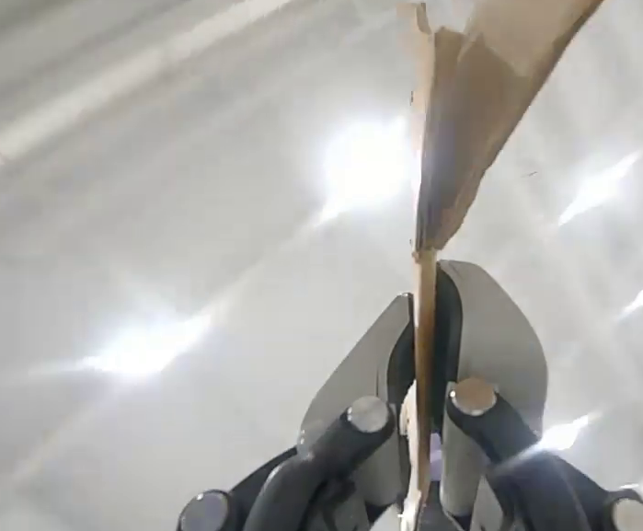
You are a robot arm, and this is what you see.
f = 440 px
- Work out how far the point at (177,327) is from the camera's viewpoint. No need to be exact.
- approximately 4.0 m
- Work out how far the point at (262,118) is from the camera's viewpoint. No need to be exact.
- approximately 4.1 m
- Work out how far the point at (109,467) is from the camera's viewpoint. No need to be exact.
- approximately 4.0 m
- Work out how far the point at (115,213) is from the camera's viewpoint. No need to be exact.
- approximately 4.0 m
- Work out how far the point at (335,288) is from the camera's viewpoint. No need to be exact.
- approximately 4.0 m
